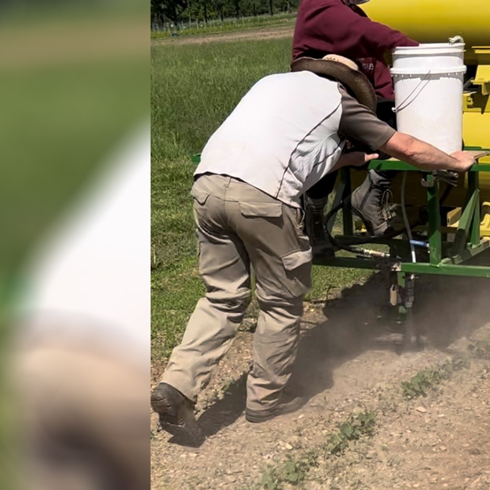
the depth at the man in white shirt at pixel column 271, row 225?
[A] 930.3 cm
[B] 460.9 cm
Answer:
B
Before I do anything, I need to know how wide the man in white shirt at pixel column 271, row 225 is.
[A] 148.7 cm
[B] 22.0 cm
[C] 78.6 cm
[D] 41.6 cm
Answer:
D
